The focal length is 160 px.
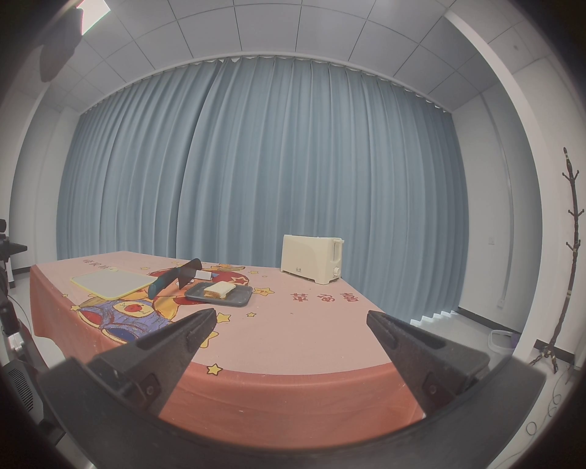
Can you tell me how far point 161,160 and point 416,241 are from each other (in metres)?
2.497

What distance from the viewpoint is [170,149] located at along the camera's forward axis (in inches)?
43.44

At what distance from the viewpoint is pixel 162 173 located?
3.622 ft

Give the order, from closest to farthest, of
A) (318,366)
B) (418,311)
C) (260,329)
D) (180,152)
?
(318,366), (260,329), (180,152), (418,311)

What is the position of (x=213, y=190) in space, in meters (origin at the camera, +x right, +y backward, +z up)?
(-0.642, -1.175, 0.354)

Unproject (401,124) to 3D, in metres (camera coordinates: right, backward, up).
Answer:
(1.124, -1.233, 1.146)

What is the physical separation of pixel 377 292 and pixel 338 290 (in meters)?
1.074

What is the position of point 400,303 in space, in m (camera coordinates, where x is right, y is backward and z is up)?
(1.062, -1.303, -0.682)

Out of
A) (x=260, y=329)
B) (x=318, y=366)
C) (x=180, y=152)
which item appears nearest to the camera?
(x=318, y=366)

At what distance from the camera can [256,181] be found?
46.05 inches

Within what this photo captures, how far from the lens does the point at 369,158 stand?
1235 mm

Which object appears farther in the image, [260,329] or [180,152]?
[180,152]

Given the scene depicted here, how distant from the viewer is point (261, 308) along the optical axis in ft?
1.067

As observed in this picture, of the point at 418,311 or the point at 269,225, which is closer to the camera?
the point at 269,225

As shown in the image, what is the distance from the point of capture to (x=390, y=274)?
1285 mm

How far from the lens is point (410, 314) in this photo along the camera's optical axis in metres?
1.315

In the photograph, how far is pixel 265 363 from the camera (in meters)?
0.174

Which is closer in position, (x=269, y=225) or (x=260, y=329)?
(x=260, y=329)

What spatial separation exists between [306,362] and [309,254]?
0.397 metres

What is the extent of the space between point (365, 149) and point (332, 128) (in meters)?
0.346

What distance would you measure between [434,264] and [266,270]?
1705 mm

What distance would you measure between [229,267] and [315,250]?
385mm

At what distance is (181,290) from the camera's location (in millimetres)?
354
